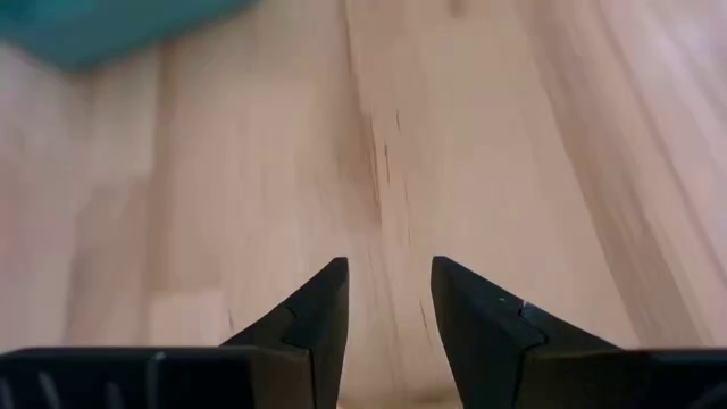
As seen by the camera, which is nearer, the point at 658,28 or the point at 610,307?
the point at 610,307

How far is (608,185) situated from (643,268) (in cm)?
4.6

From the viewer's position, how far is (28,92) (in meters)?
0.27

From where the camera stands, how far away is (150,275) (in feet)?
0.69

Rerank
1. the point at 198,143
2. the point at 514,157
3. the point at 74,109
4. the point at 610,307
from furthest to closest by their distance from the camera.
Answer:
1. the point at 74,109
2. the point at 198,143
3. the point at 514,157
4. the point at 610,307

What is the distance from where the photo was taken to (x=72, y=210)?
9.04 inches

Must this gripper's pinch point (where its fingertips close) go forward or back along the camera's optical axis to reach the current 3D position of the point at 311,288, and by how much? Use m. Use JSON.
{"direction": "back", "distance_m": 0.027}

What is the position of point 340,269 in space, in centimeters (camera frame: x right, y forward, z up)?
(-0.5, 9.5, -1.6)

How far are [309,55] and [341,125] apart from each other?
0.203 feet

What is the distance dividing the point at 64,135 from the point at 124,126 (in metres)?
0.04

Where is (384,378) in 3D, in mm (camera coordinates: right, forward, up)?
(12, 179, -84)

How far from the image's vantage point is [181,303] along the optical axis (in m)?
0.20

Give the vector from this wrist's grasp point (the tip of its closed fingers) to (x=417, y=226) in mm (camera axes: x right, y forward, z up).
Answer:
(21, 94, 8)

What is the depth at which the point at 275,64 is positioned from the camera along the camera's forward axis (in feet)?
0.82

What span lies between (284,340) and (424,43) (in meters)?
0.23

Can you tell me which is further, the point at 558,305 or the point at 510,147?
the point at 510,147

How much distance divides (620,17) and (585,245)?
6.25 inches

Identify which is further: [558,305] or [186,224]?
[186,224]

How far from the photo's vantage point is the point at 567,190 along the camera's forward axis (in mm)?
201

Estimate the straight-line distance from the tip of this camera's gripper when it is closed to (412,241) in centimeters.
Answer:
9.3

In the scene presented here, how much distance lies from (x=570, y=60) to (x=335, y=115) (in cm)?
15.2

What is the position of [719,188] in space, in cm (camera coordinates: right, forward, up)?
(19.1, 19.3, 1.0)

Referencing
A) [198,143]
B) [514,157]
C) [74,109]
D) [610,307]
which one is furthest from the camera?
[74,109]

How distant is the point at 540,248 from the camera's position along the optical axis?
19.2 cm

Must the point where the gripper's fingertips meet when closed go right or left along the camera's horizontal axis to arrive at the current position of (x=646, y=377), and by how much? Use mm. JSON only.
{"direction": "right", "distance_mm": 20}

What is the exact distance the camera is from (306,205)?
21.4cm

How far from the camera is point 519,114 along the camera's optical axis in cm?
22.0
